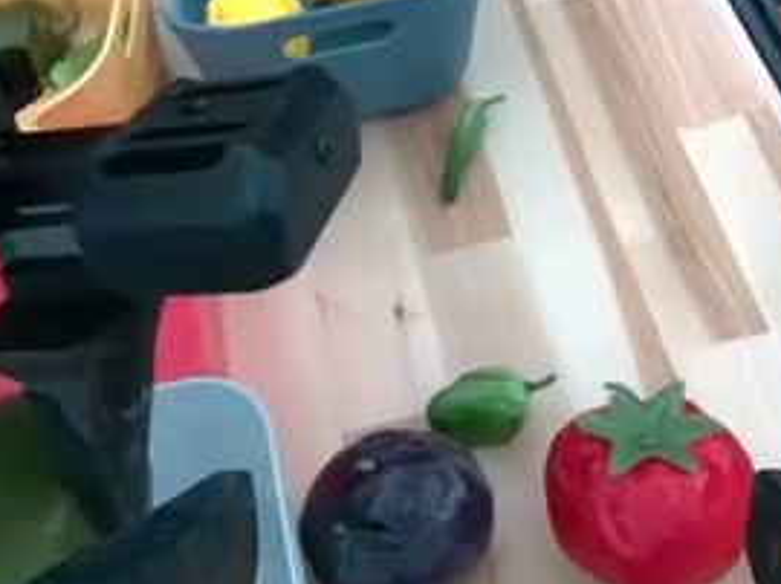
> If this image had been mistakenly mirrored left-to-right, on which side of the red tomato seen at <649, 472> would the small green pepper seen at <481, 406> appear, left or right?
right
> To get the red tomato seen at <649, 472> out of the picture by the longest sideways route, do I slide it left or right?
left
